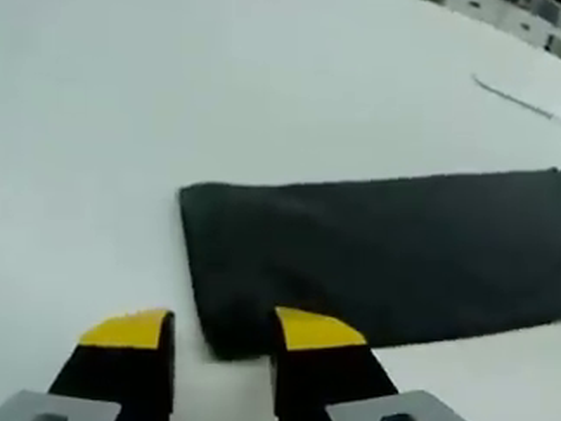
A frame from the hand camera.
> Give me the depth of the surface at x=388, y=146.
0.250 metres
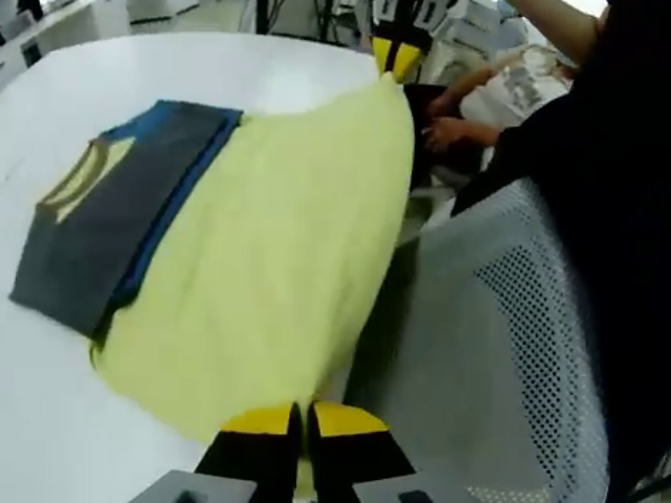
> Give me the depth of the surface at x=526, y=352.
0.147 metres
